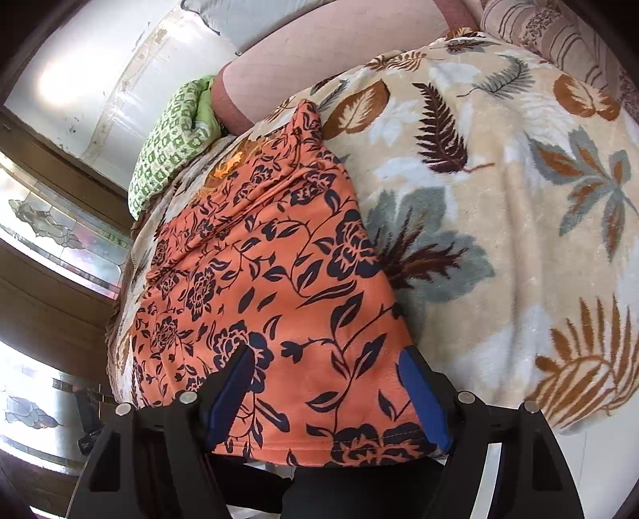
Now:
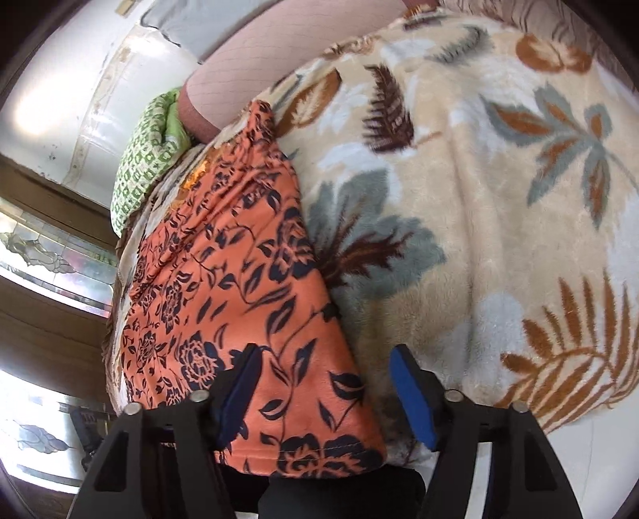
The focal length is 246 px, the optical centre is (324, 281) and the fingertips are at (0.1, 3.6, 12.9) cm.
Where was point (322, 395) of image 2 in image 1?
[384, 387]
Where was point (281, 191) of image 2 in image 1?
[339, 192]
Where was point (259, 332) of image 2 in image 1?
[321, 326]
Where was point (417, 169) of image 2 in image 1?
[471, 193]
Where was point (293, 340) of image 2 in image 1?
[360, 335]
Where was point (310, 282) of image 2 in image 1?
[378, 282]
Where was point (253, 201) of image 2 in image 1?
[302, 198]
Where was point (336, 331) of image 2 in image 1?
[403, 328]
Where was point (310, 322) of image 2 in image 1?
[380, 318]
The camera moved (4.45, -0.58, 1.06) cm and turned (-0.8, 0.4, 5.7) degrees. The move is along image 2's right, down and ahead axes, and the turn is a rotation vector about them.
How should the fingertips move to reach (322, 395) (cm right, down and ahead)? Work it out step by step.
Match in image 1: (384, 387)
Lens distortion: too large to triangulate
Depth ≈ 13.3 cm
Right of the camera ≈ -0.1 cm
Down from the camera ≈ 6.7 cm
Offset = (right, down, depth) - fingertips = (-0.1, 6.7, 13.3) - (0.1, 3.6, 12.9) = (-0.2, 3.1, 0.4) cm
Would closing now pinch that exact spot? no
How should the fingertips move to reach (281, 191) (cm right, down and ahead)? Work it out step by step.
Match in image 1: (339, 192)
Lens distortion: too large to triangulate
Depth ≈ 21.5 cm
Right of the camera ≈ -4.0 cm
Down from the camera ≈ -8.3 cm
Offset = (right, down, depth) - fingertips = (-4.0, -8.3, 21.5) - (0.1, 3.6, 12.9) = (-4.1, -11.9, 8.6) cm
Would closing now pinch that exact spot? no
